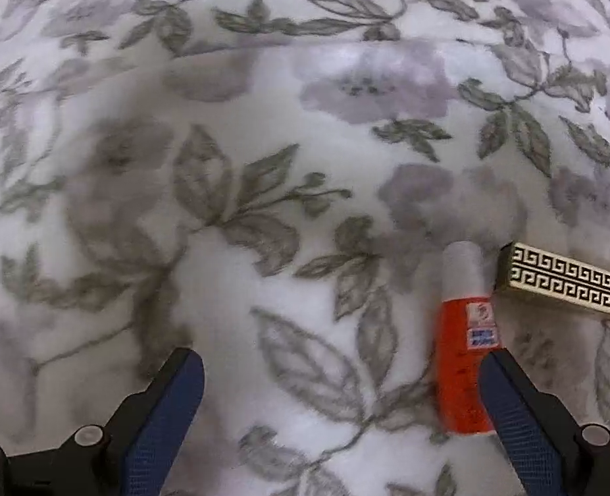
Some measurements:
The gold patterned bar at (570, 282) appears at a camera distance of 5.7 inches.
The estimated depth of the white cap at (462, 273) from the camera is 5.8 inches.
A straight line from point (245, 244) to the white cap at (462, 273) would be 3.5 inches long.
The camera is separated from point (350, 419) by 5.8 inches.
Taking depth into account, point (421, 481) and the gold patterned bar at (570, 282) are 4.1 inches apart.
Judging by eye, point (461, 21) is 7.9 inches from the camera.
Relative to the camera, point (245, 244) sits at a depth of 6.6 inches.
The range from the camera to point (421, 481) is 5.5 inches.
